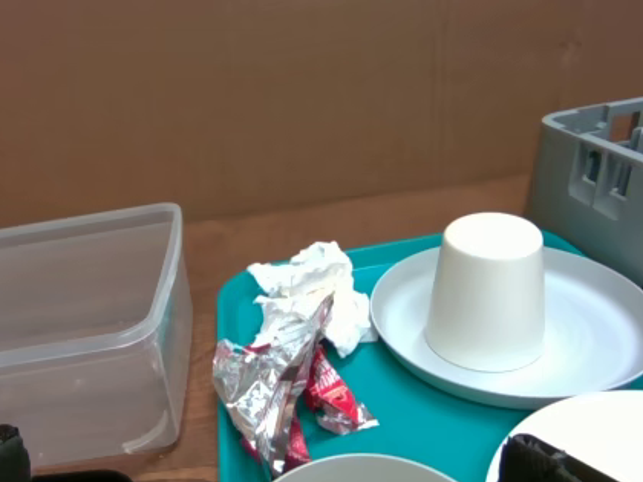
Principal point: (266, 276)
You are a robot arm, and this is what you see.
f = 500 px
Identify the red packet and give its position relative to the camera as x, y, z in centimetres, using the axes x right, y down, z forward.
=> (4.1, 7.5, 30.2)
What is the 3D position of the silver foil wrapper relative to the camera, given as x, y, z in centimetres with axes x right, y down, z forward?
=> (-0.5, 6.5, 28.7)
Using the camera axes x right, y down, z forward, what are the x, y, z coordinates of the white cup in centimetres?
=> (13.1, 0.8, 29.7)
